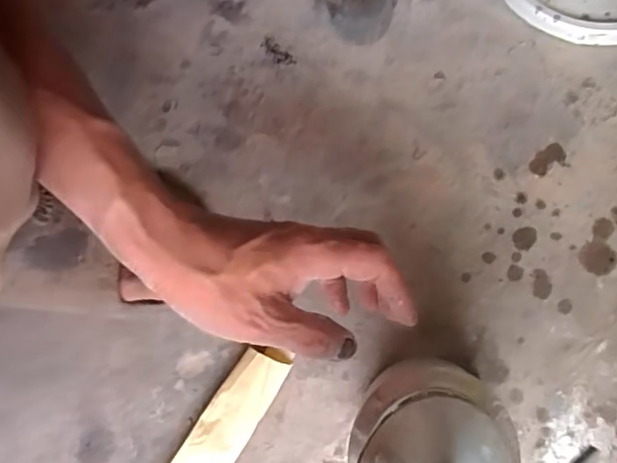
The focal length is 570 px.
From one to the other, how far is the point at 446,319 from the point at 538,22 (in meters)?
0.282

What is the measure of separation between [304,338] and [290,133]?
0.250 metres

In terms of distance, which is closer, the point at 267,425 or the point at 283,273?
the point at 283,273

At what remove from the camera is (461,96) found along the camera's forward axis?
496 mm

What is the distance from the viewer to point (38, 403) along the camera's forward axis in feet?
1.682

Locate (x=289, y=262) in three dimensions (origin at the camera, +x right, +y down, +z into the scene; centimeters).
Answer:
(-0.8, 1.5, 30.5)

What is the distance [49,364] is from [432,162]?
35.6cm

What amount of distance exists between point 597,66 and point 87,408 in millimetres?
522

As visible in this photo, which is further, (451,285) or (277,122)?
(277,122)

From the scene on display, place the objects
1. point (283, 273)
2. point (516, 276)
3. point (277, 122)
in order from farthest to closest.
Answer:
point (277, 122)
point (516, 276)
point (283, 273)

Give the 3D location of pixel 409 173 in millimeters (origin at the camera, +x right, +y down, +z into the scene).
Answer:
(90, -51, 493)

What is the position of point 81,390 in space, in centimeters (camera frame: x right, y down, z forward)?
(-17.6, 12.3, 50.8)

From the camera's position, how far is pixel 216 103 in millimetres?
533

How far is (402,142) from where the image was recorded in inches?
19.61

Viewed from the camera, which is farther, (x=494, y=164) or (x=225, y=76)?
(x=225, y=76)

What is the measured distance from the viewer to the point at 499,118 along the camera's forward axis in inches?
19.21

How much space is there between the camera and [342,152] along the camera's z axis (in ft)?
1.659

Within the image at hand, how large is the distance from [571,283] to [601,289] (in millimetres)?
26

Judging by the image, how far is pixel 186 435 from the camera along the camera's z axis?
19.14 inches

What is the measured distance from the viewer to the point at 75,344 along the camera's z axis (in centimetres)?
51.3

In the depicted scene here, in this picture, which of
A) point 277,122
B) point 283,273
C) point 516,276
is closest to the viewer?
point 283,273

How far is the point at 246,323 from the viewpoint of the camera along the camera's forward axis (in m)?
0.301

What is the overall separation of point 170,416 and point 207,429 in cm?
3.8
